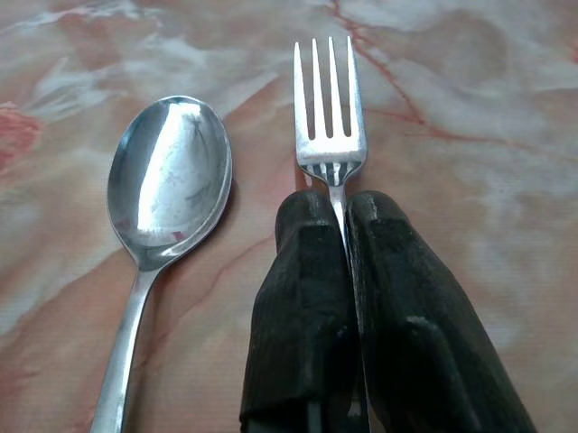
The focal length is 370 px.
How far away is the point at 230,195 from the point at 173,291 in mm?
39

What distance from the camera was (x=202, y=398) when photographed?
0.312ft

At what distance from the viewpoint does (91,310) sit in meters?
0.110

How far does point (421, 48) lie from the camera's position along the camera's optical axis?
184 millimetres

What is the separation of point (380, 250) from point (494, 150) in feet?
0.330

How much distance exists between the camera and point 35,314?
0.110 metres

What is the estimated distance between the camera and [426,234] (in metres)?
0.122

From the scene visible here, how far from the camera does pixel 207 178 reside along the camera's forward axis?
119 millimetres

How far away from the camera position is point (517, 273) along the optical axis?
0.114 meters

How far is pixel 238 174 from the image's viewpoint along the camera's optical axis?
0.137 meters

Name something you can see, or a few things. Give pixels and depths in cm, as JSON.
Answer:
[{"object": "fork", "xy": [332, 152], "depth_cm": 13.3}]

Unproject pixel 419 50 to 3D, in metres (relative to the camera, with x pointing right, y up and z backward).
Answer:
(0.064, 0.082, -0.182)

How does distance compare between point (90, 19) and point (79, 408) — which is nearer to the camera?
point (79, 408)

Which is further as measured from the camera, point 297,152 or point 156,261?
point 297,152

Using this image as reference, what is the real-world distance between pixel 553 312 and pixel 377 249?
0.239ft

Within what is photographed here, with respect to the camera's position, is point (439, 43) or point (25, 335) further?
point (439, 43)

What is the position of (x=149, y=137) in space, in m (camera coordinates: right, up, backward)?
(-0.048, 0.026, -0.123)

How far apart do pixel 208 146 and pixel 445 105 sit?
0.342 feet
